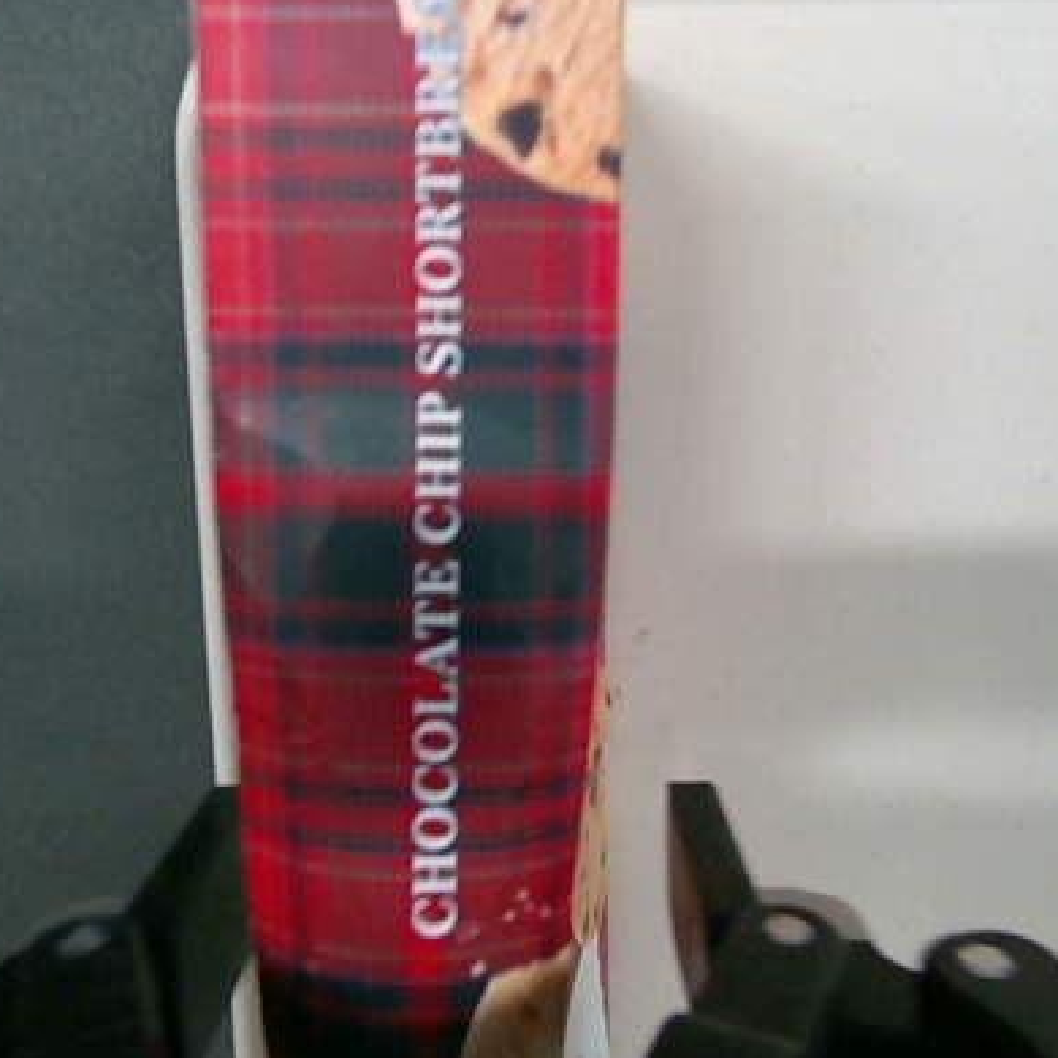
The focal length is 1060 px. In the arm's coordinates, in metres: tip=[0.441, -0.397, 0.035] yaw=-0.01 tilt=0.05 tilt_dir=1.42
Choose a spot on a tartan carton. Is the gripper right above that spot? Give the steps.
Tartan carton: at (410, 486)
Going straight down, the gripper lands at: (454, 812)
Error right in the image ≈ -0.001 m
Error up in the image ≈ 0.058 m
Image right, in the arm's axes = (cos(yaw), sin(yaw)) = (cos(-0.01), sin(-0.01)) = (1.000, -0.010)
Image up, in the arm's axes = (-sin(yaw), cos(yaw)) = (0.010, 1.000)
Move = error right × image right + error up × image up = -0.001 × (1.000, -0.010) + 0.058 × (0.010, 1.000) = (0.000, 0.058) m
Target = tip + move = (0.441, -0.397) + (0.000, 0.058) = (0.441, -0.339) m
Distance to move = √(0.000² + 0.058²) = 0.058 m
Lined up (within 0.02 m)? 0.058 ≥ 0.02, so no
